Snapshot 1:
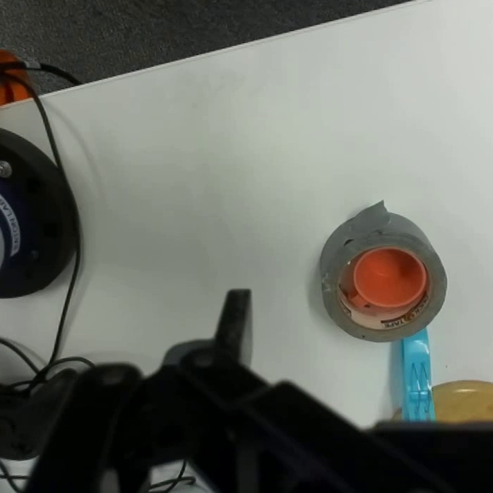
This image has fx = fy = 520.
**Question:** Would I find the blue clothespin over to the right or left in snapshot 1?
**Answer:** right

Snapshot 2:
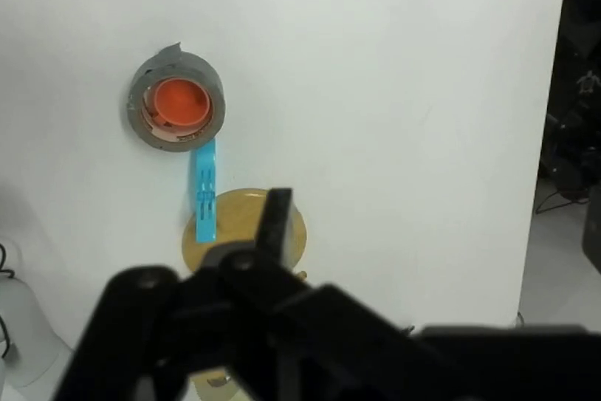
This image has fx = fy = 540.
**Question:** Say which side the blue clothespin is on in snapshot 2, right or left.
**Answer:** left

